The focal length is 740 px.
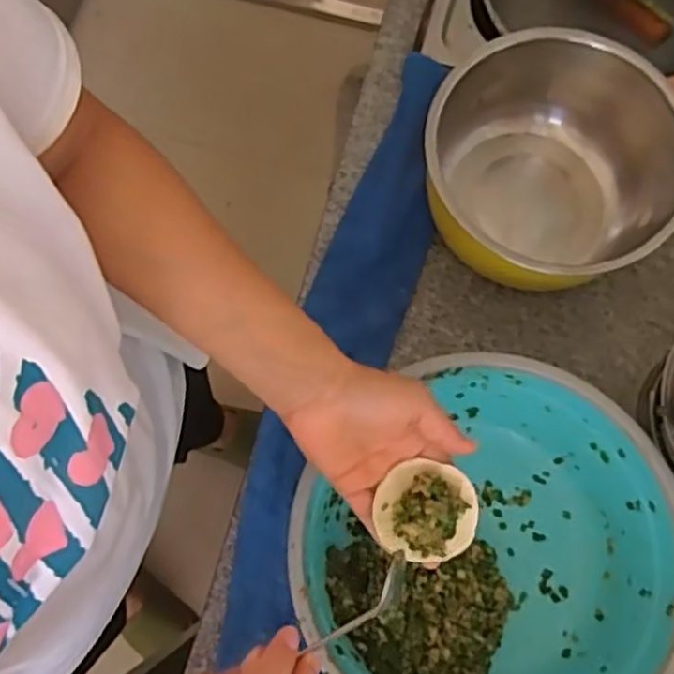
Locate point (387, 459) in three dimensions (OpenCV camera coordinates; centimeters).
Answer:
(3.4, 8.4, 50.2)

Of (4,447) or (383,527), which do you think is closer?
(4,447)

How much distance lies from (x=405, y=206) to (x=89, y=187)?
0.34 metres

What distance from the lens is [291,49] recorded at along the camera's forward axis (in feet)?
5.70

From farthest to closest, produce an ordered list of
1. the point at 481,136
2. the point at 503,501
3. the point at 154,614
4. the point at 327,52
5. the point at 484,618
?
the point at 327,52 > the point at 154,614 > the point at 481,136 > the point at 503,501 > the point at 484,618

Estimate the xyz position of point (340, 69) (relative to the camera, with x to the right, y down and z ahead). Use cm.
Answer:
(0.8, -61.0, 168.4)

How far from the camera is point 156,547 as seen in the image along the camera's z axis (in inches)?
66.14

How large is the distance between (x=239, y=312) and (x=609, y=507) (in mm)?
377

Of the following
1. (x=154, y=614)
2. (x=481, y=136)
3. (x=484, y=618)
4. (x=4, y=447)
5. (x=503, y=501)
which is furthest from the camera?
(x=154, y=614)

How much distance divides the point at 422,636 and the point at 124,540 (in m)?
0.24

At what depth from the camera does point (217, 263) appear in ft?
1.48

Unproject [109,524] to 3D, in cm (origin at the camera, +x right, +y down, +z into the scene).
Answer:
(-14.0, 11.5, 44.6)

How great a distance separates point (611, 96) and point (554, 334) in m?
0.22

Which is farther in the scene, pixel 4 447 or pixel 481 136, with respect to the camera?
pixel 481 136

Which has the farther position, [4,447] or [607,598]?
[607,598]

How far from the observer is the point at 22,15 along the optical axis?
32.8 cm

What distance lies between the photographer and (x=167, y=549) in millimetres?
1677

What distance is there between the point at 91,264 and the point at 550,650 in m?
0.49

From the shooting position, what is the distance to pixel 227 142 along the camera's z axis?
1755 mm

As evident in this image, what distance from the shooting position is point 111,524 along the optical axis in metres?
0.45

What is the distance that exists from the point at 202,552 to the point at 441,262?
3.904 feet

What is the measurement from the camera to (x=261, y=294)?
17.91 inches

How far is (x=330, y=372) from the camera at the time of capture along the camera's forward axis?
0.46 m
